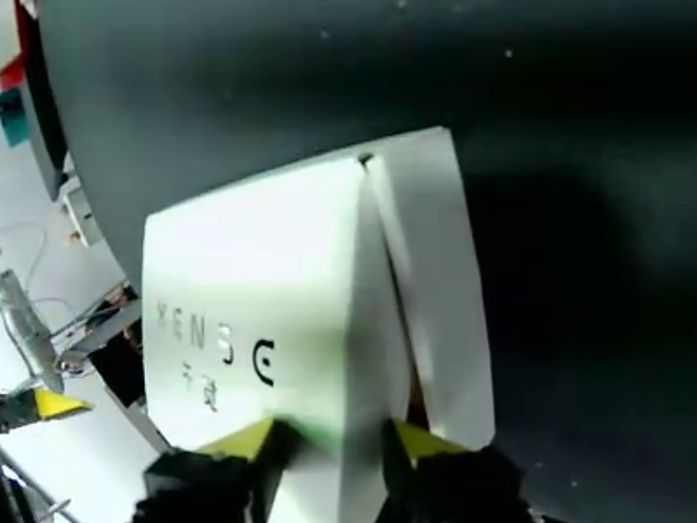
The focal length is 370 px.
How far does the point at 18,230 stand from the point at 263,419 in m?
3.191

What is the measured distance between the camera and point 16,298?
104.5 centimetres

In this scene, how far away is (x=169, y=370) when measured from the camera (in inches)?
7.35

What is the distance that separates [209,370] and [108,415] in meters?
3.232

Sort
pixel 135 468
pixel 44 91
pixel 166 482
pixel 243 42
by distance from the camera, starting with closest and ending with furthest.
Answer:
pixel 166 482 < pixel 243 42 < pixel 44 91 < pixel 135 468

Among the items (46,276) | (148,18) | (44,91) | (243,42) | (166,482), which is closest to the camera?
(166,482)

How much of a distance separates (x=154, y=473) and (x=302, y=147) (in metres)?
0.132

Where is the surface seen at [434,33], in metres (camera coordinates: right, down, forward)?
(0.026, -0.068, 0.091)

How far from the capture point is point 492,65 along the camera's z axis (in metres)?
0.086

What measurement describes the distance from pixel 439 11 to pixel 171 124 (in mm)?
197

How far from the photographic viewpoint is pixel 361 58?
0.111 meters

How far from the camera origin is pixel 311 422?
0.339 ft

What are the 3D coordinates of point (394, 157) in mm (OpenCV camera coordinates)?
(12, -27, 92)

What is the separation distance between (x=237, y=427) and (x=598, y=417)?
0.487 ft

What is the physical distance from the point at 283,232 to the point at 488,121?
0.071 meters

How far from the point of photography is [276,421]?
4.48 inches

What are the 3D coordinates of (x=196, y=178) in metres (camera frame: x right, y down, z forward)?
(-0.102, -0.057, 0.227)

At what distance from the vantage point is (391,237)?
96mm

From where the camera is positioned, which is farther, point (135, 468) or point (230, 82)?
point (135, 468)

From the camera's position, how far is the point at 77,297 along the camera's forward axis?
2434 mm

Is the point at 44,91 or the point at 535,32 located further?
the point at 44,91

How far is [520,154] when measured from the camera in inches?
3.73

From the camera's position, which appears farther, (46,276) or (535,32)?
(46,276)
